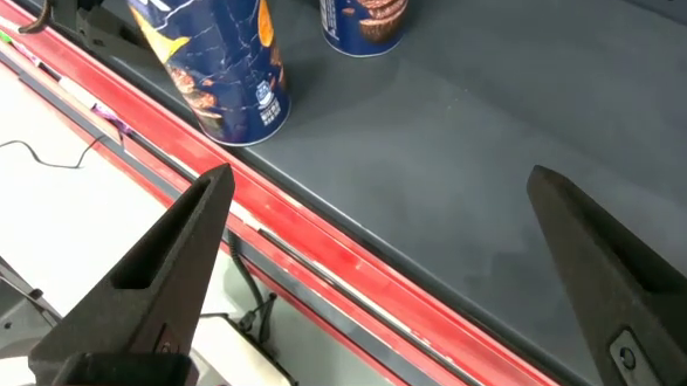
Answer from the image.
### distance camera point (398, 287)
around 210mm

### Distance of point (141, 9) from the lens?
around 152mm

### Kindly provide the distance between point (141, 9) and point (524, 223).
around 215mm

